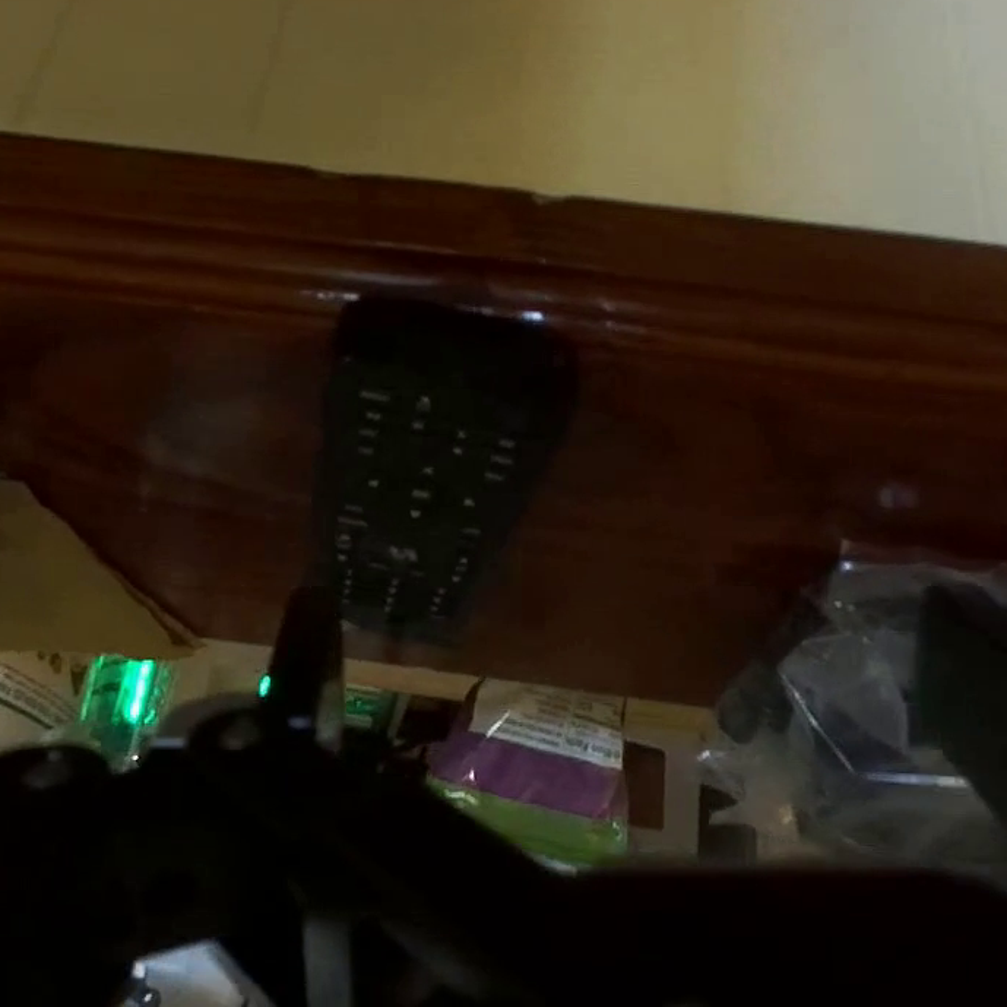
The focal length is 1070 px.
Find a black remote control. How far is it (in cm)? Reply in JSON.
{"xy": [450, 395], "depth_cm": 24.4}
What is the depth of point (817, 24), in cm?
41.7
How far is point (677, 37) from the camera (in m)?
0.410
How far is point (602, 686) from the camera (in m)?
0.438
